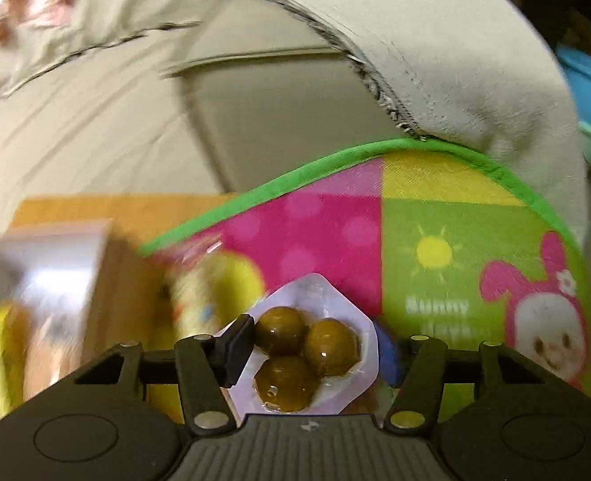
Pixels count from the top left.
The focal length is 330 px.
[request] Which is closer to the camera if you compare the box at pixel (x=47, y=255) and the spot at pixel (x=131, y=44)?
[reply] the box at pixel (x=47, y=255)
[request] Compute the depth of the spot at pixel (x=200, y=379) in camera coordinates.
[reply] about 7.2 cm
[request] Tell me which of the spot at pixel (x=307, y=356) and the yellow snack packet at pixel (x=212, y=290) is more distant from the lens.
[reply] the yellow snack packet at pixel (x=212, y=290)
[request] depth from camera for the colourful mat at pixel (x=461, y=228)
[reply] about 21.5 cm
